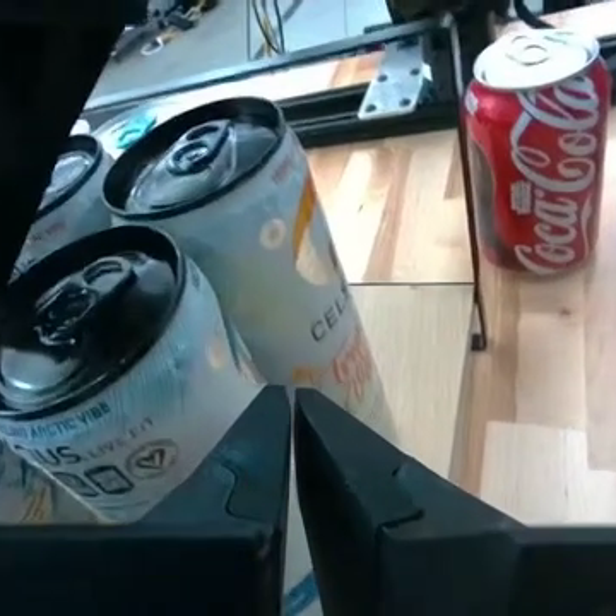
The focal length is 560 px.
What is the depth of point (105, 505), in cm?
11.7
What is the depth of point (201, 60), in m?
3.22
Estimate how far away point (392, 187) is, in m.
0.44
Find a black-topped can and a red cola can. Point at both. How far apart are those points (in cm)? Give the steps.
Black-topped can: pixel (110, 382), depth ≈ 9.9 cm
Red cola can: pixel (536, 101), depth ≈ 25.0 cm
Difference in the image plane ≈ 19.2 cm
Depth difference = 25.0 − 9.9 = 15.1 cm
Straight-line distance = √(difference in the image plane² + depth difference²) = √(19.2² + 15.1²) = 24.4 cm
